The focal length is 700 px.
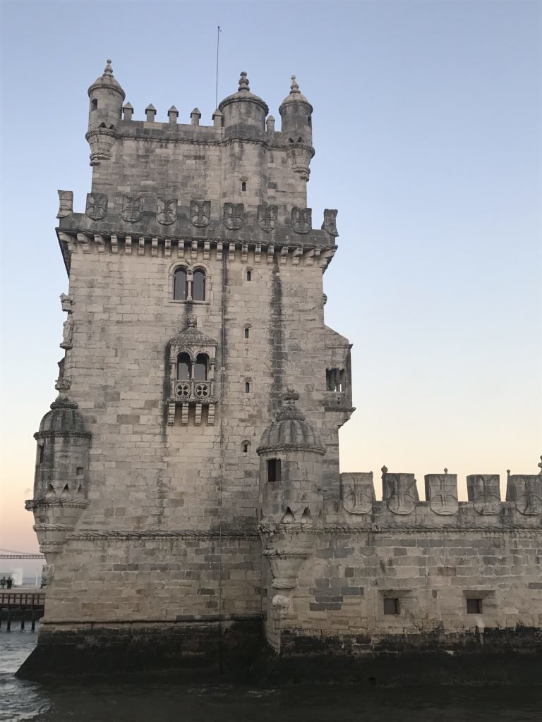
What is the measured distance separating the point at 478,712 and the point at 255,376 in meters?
13.5

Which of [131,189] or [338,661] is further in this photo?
[131,189]

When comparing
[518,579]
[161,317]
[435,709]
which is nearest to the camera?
[435,709]

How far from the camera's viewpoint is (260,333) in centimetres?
2720

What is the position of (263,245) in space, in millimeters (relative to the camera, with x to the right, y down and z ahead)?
(-295, -4623, 27688)

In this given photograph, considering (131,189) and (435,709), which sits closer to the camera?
(435,709)

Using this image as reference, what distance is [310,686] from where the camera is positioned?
20.6m

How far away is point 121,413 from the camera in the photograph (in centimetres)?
2550

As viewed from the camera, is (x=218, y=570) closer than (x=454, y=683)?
No

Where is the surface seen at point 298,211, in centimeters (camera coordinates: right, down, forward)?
(114, -612, 2853)

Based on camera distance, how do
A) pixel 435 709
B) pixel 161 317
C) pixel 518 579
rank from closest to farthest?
pixel 435 709 < pixel 518 579 < pixel 161 317

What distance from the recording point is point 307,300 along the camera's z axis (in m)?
27.8

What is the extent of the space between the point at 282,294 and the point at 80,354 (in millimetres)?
8166

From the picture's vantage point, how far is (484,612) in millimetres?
22234

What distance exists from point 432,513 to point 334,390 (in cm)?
823

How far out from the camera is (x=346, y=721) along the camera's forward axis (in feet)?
57.3

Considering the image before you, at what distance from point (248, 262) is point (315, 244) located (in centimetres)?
279

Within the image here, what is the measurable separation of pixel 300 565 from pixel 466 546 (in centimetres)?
553

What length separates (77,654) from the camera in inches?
921

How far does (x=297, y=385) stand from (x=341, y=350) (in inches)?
157

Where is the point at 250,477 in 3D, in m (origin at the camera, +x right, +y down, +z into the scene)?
(-0.77, 4.33, 25.77)

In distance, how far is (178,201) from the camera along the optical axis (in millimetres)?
28641

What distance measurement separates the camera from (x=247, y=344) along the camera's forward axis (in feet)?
88.6
